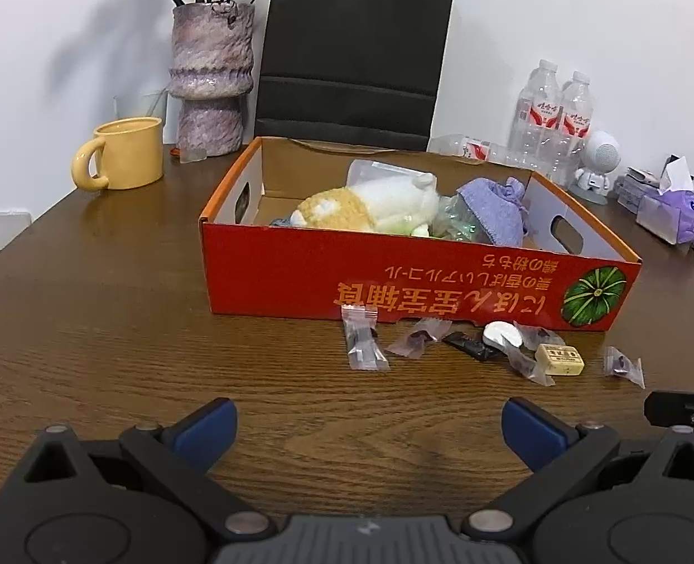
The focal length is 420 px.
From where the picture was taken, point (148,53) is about 60.3cm away.
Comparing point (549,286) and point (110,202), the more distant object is point (110,202).
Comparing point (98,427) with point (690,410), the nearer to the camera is point (690,410).
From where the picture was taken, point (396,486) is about 18.4cm away.
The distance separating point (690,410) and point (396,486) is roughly 15.6cm.
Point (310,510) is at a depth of 17.0cm.
